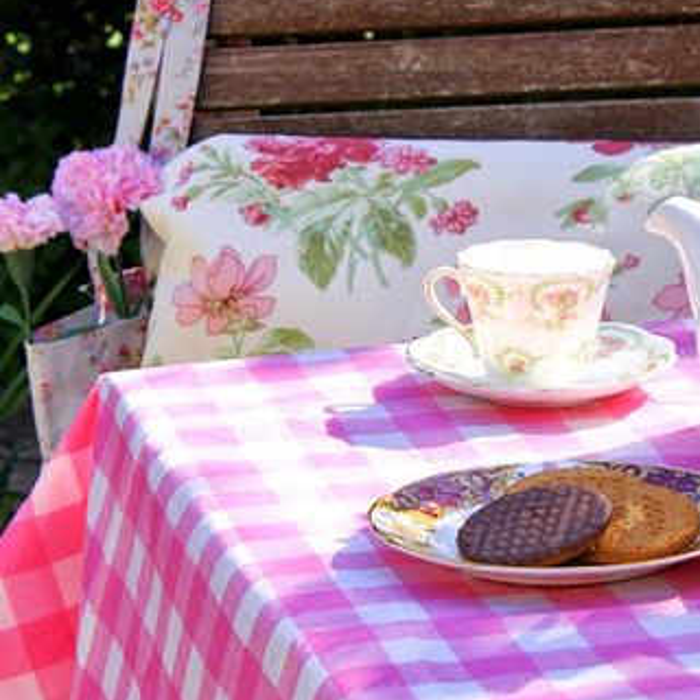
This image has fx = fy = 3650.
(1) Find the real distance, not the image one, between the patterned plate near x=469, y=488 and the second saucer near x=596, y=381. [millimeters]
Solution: 199 mm
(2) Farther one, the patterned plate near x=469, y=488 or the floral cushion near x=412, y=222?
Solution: The floral cushion
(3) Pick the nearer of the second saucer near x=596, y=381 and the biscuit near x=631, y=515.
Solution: The biscuit
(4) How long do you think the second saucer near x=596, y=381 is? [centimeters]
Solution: 13.5 cm
